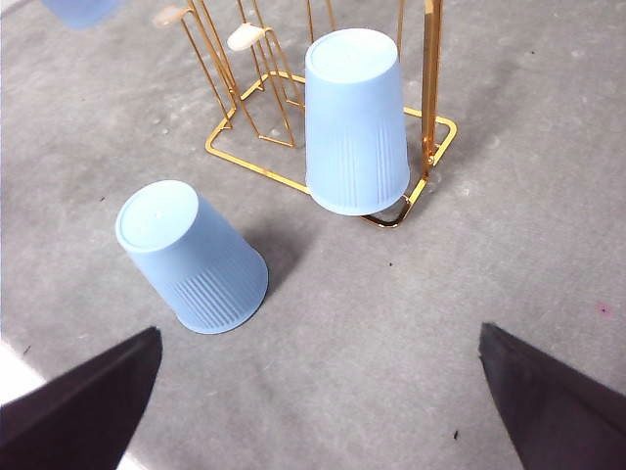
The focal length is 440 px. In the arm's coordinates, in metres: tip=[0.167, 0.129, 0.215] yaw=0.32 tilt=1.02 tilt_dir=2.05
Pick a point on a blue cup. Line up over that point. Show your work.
Blue cup: at (194, 258)
Going straight down, the gripper lands at: (396, 460)
Offset right in the image ~ -0.107 m
Offset up in the image ~ 0.102 m
Image right, in the arm's axes = (cos(yaw), sin(yaw)) = (cos(0.32), sin(0.32)) = (0.949, 0.315)
Image up, in the arm's axes = (-sin(yaw), cos(yaw)) = (-0.315, 0.949)
Move = offset right * image right + offset up * image up = -0.107 * (0.949, 0.315) + 0.102 * (-0.315, 0.949) = (-0.134, 0.063) m
Goal = tip + move = (0.167, 0.129) + (-0.134, 0.063) = (0.033, 0.192) m
Distance to move = sqrt((-0.134)**2 + 0.063**2) = 0.148 m
Lined up before the move (within 0.02 m)? 0.148 >= 0.02, so no
